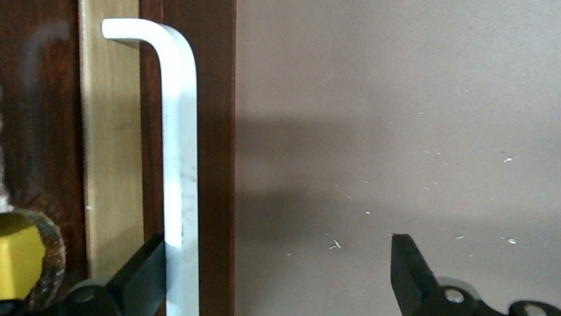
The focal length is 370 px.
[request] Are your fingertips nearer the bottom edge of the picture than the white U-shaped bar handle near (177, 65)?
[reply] Yes.
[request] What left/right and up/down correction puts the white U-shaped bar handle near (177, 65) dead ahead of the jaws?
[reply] About 1.4 inches left and 3.2 inches up.
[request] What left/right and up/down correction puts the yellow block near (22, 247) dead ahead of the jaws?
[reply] About 3.3 inches left and 0.8 inches up.
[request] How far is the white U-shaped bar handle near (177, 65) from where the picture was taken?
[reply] About 5.2 inches from the camera.
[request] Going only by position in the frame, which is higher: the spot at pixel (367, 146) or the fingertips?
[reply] In the frame, the spot at pixel (367, 146) appears higher than the fingertips.
